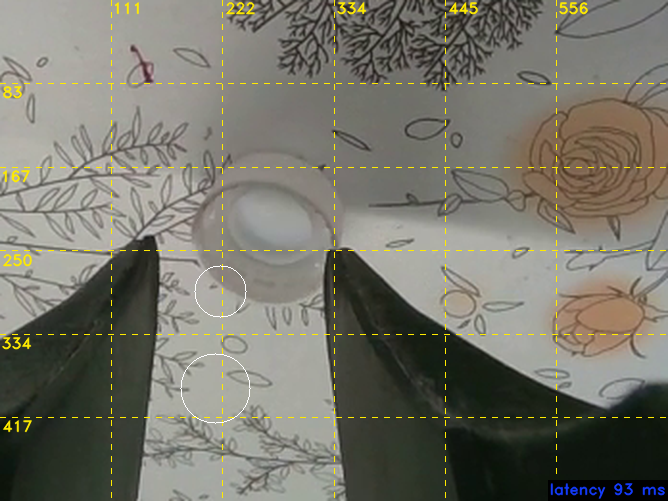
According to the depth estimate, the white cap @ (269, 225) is 16.9 cm from the camera.
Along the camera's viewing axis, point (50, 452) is 6.8 cm out.
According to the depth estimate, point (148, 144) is 16.1 cm from the camera.
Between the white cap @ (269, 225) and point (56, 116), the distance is 5.3 cm.
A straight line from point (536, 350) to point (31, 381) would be 12.8 cm long.
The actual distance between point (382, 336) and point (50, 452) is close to 4.5 cm.
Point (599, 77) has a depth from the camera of 14.3 cm.
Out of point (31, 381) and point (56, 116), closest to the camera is point (31, 381).
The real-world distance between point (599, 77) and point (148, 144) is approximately 9.2 cm.
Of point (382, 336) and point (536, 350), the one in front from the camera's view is point (382, 336).
